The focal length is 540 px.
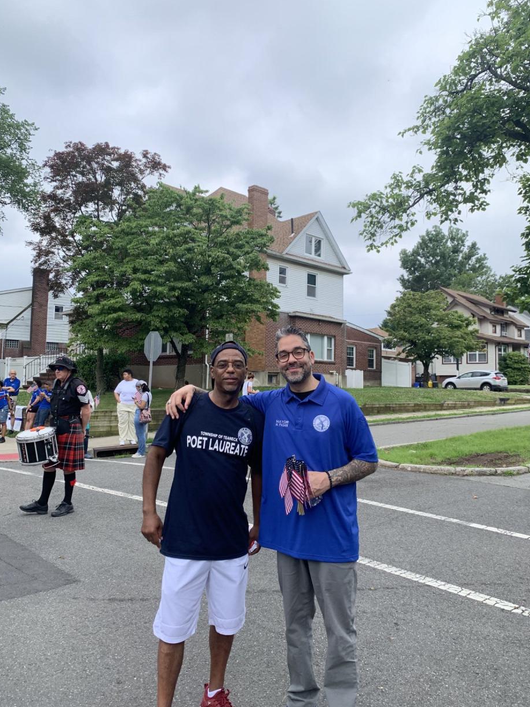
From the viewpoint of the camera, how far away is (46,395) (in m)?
10.9

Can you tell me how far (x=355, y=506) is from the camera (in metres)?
2.63

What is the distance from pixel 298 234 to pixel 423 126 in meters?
16.0

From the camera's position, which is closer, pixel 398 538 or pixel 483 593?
pixel 483 593

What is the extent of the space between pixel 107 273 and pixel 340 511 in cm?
1941

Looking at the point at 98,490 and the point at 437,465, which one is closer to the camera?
the point at 98,490

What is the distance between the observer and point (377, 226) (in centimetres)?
1573

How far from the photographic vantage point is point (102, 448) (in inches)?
507

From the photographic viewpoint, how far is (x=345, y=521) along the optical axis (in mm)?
2617

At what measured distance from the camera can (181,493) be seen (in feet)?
9.05

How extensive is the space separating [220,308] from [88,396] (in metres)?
13.3

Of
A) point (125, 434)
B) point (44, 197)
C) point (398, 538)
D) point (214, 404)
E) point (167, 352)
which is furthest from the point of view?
point (167, 352)

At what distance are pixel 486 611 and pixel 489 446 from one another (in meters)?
8.39

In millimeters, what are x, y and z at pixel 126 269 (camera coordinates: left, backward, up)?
(5043, -19773, 3071)

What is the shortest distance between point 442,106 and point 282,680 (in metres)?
14.8

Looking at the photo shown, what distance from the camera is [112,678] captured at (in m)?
3.10

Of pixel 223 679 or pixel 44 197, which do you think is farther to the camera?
pixel 44 197

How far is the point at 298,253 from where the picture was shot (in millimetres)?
30333

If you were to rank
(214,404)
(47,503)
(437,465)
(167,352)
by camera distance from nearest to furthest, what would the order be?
(214,404) → (47,503) → (437,465) → (167,352)

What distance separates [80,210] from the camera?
2383cm

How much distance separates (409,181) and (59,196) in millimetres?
15765

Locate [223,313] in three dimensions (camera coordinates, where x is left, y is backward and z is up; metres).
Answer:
(1.59, -20.67, 1.51)

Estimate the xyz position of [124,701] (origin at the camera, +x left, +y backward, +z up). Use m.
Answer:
(0.74, -2.88, -1.83)
